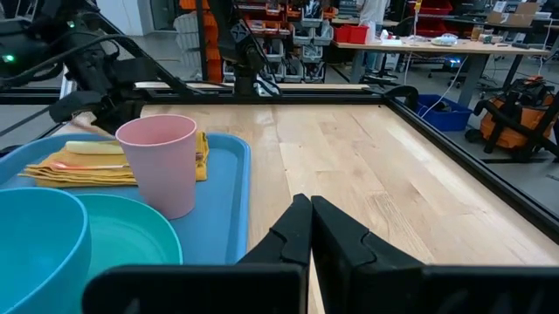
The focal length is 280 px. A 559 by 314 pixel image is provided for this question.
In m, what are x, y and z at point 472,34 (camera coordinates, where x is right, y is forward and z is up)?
(1.896, 2.758, 1.227)

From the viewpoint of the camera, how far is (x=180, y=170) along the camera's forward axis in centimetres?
29.3

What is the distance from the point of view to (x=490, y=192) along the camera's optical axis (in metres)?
0.401

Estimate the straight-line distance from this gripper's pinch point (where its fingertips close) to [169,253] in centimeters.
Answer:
19.4

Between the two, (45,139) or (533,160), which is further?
(533,160)

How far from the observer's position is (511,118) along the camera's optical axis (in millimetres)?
2127

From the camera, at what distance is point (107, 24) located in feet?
1.814

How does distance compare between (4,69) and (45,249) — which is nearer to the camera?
(45,249)

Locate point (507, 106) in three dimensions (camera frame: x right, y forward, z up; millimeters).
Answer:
(1746, 2157, 400)

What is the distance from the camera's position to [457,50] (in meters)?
2.202

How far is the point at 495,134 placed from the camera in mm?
2204

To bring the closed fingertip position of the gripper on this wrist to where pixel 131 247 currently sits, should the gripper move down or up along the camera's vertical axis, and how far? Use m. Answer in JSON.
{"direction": "down", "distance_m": 0.068}

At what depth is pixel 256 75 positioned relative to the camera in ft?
2.232

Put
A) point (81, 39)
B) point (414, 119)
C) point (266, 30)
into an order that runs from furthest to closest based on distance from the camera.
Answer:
point (266, 30), point (414, 119), point (81, 39)

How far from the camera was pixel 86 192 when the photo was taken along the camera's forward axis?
0.358 m

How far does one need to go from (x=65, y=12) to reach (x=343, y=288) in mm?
478

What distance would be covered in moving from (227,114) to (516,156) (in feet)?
8.195

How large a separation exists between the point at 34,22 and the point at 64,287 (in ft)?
1.136

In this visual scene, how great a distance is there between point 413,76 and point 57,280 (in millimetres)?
4118

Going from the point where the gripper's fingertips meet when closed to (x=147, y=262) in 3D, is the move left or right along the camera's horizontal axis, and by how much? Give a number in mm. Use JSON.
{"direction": "left", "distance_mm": 134}

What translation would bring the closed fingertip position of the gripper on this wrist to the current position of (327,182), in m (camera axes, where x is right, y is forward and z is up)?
(0.056, 0.298, -0.016)

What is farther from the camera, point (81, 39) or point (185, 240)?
point (81, 39)

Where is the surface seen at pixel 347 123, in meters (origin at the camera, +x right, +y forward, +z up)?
(0.140, 0.598, 0.074)

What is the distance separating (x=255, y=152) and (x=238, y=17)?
306 millimetres

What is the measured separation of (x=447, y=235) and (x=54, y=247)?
39.8 cm

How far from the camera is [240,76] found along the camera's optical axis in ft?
2.177

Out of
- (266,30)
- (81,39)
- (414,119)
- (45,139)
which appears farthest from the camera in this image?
(266,30)
